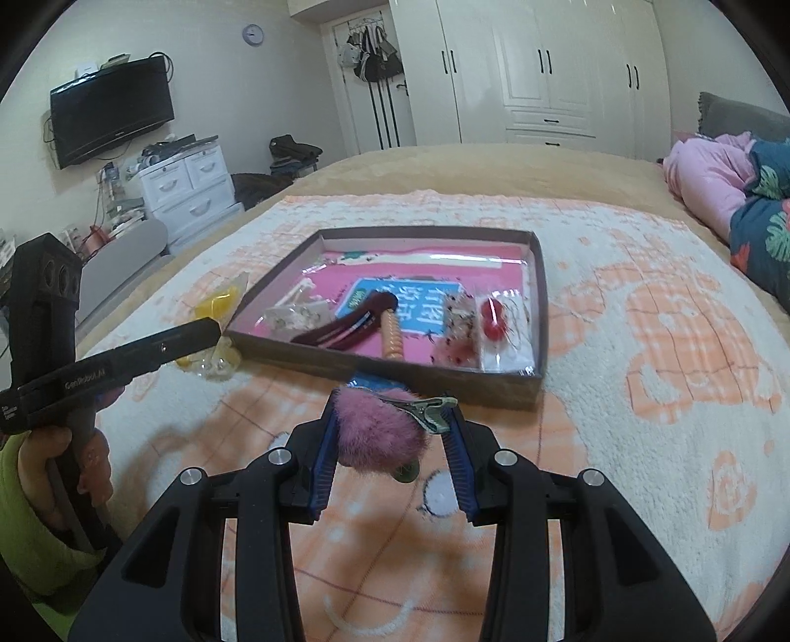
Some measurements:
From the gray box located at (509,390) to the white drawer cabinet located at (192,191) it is 1700 millimetres.
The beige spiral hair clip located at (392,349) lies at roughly 242 millimetres from the camera.
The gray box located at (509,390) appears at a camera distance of 187 millimetres.
